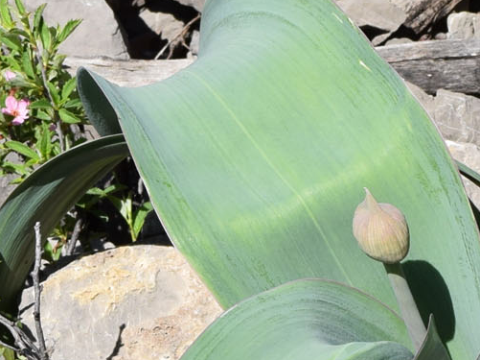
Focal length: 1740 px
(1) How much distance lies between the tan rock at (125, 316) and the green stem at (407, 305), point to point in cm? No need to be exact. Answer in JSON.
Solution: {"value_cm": 19}
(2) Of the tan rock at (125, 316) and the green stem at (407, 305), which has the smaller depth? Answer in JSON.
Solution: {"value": "green stem"}
